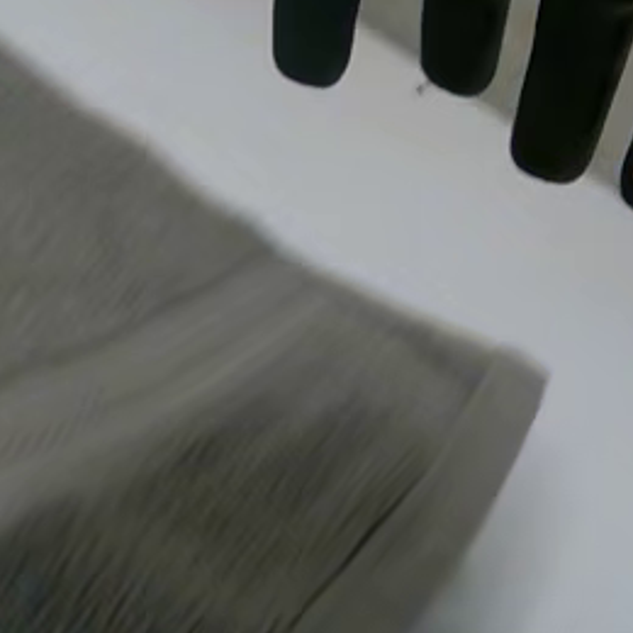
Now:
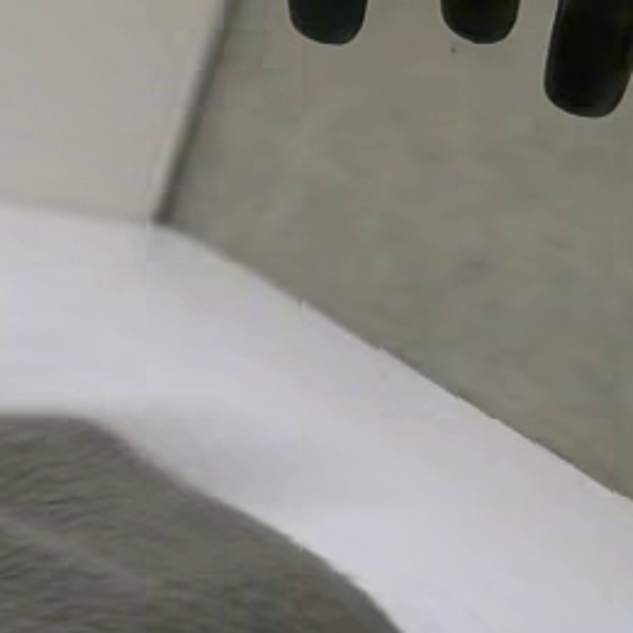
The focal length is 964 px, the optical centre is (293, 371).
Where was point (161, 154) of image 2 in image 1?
out of view
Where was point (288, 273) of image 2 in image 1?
out of view
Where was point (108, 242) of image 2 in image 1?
out of view
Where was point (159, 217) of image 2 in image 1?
out of view
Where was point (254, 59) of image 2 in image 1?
out of view
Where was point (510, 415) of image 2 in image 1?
out of view
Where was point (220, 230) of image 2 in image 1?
out of view
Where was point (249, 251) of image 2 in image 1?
out of view
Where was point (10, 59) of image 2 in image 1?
out of view
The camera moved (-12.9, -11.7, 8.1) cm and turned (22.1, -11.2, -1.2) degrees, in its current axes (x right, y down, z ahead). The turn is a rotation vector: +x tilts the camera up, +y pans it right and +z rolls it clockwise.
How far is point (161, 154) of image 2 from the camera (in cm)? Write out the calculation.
Match in image 1: out of view, so can't triangulate
Depth by eye ≈ 94.8 cm
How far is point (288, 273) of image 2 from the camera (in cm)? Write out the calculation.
Match in image 1: out of view, so can't triangulate
Depth by eye ≈ 88.7 cm
